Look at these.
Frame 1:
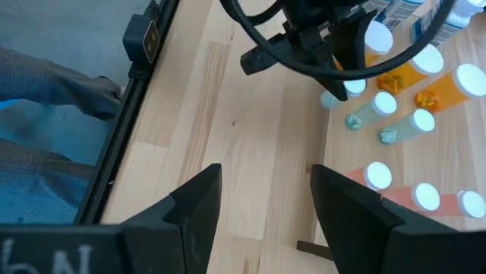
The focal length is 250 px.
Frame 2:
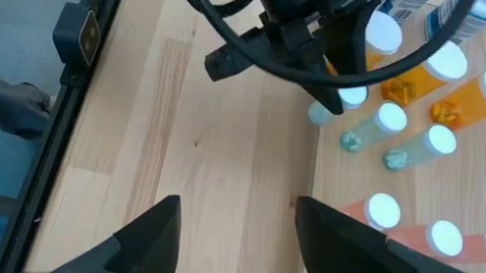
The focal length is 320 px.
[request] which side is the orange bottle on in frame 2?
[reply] right
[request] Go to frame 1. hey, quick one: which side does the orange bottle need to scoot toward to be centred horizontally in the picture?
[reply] left
